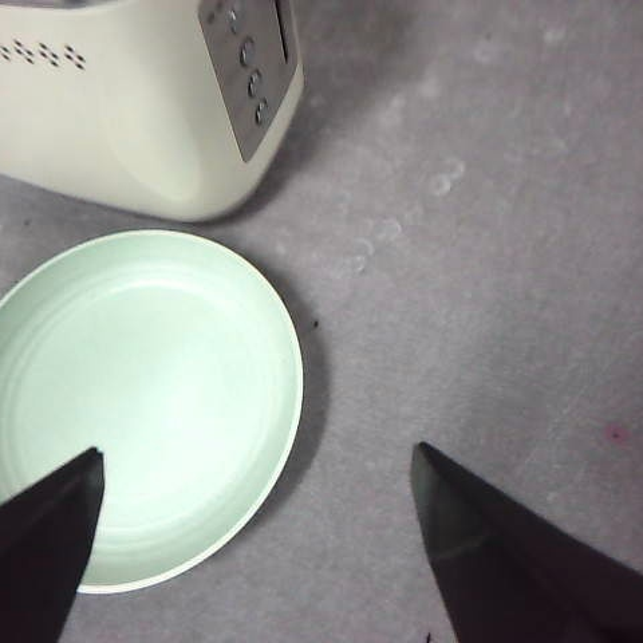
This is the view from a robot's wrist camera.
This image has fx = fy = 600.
Seen from the camera, would moving leftward make the gripper's sideways miss of the toaster worse?
=> no
For the plate at pixel column 127, row 389 to come late in a sideways sweep across the picture, which side should the sweep start on, right or left?
=> right
Which vertical edge of the frame is the closest one to the toaster, right or left?
=> left
